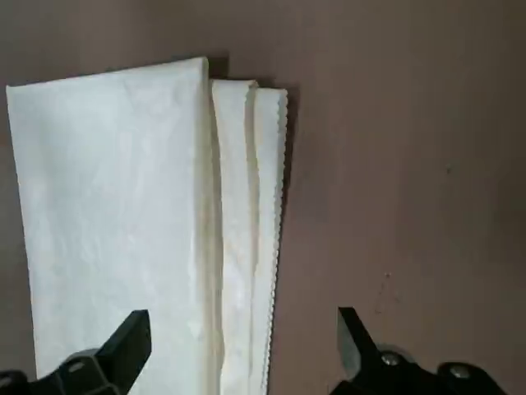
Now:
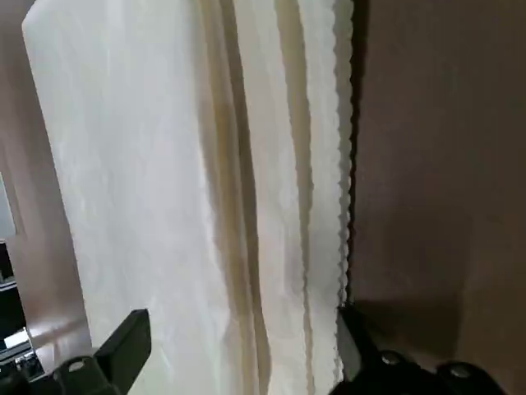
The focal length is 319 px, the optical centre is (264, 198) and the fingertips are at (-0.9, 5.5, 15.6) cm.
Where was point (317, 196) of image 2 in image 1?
[261, 257]
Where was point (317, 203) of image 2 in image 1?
[261, 261]
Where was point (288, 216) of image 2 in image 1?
[244, 268]
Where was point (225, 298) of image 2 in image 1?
[200, 316]
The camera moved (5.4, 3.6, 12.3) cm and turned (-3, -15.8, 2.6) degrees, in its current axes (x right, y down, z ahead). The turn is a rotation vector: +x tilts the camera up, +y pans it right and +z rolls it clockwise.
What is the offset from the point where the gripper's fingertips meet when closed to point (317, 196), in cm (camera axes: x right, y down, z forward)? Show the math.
Same point in image 1: (261, 257)
Lens distortion: small
With the camera's turn undone = (261, 257) rotated by (3, 15.8, -2.6) degrees = (353, 240)
Shift in y = 240 - 196 = 44 px
Pixels from centre = 240 - 198 = 42 px
Depth = (focal length * move down - pixels from centre * move ahead) / shift = (319 * 3.6 - 42 * 12.3) / 44 = (1148.4 - 516.6) / 44 = 631.8 / 44 = 14.4 cm
Right of the camera = (x - centre x) * depth / focal length = (317 - 264) * 14.4 / 319 = 2.4 cm
Down from the camera = (y - centre y) * depth / focal length = (196 - 198) * 14.4 / 319 = -0.1 cm
Offset = (right, down, depth) - fingertips = (2.4, -0.1, 14.4) - (-0.9, 5.5, 15.6) = (3.3, -5.6, -1.2) cm
Between the fingers? no
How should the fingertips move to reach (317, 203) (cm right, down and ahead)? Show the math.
Same point in image 1: (261, 261)
Lens distortion: small
With the camera's turn undone = (261, 261) rotated by (3, 15.8, -2.6) degrees = (353, 244)
Shift in y = 244 - 203 = 41 px
Pixels from centre = 244 - 198 = 46 px
Depth = (focal length * move down - pixels from centre * move ahead) / shift = (319 * 3.6 - 46 * 12.3) / 41 = (1148.4 - 565.8) / 41 = 582.6 / 41 = 14.2 cm
Right of the camera = (x - centre x) * depth / focal length = (317 - 264) * 14.2 / 319 = 2.4 cm
Down from the camera = (y - centre y) * depth / focal length = (203 - 198) * 14.2 / 319 = 0.2 cm
Offset = (right, down, depth) - fingertips = (2.4, 0.2, 14.2) - (-0.9, 5.5, 15.6) = (3.3, -5.3, -1.4) cm
Between the fingers? no
